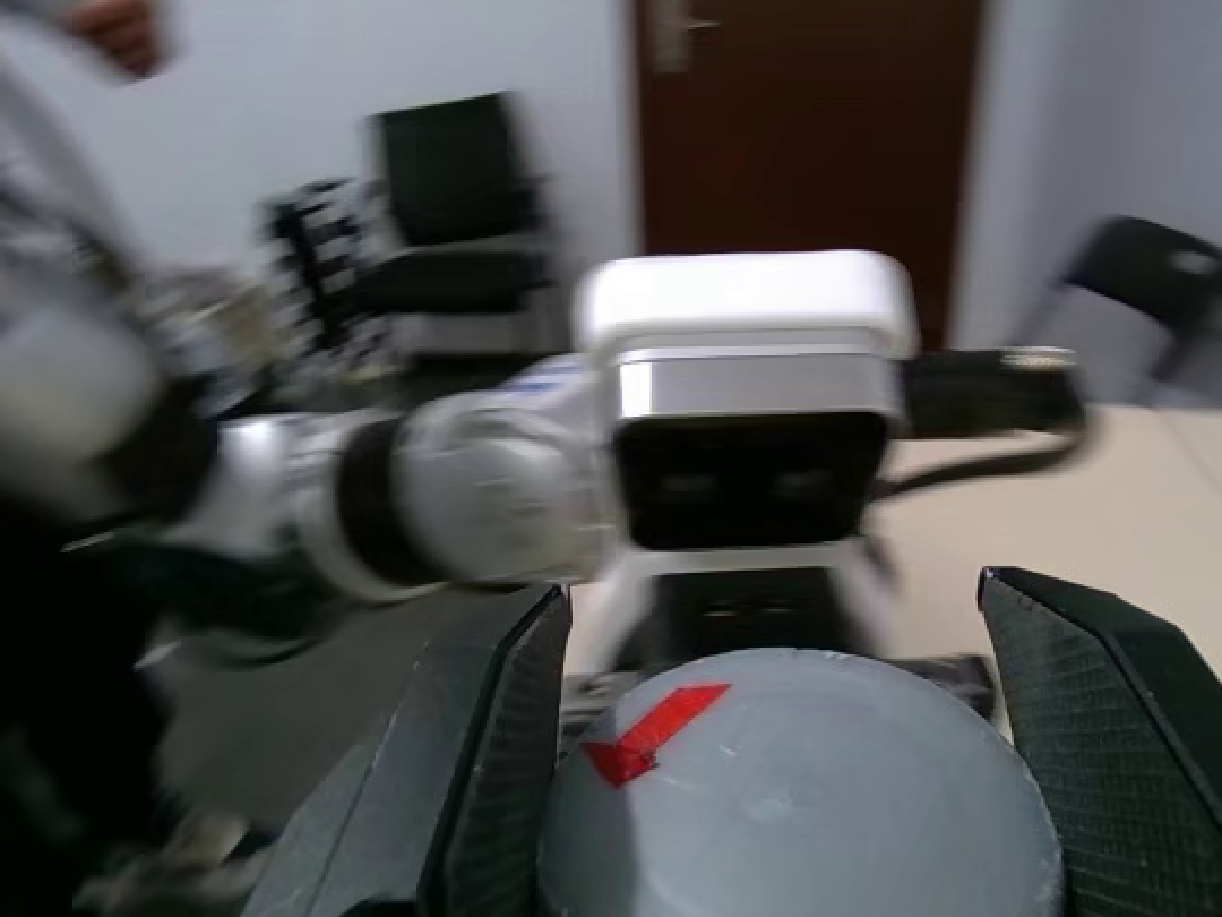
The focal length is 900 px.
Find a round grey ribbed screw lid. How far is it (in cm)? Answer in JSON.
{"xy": [802, 856], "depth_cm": 7.5}
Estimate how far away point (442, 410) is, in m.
0.269
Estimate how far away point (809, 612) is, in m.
0.158
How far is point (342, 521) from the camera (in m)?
0.288
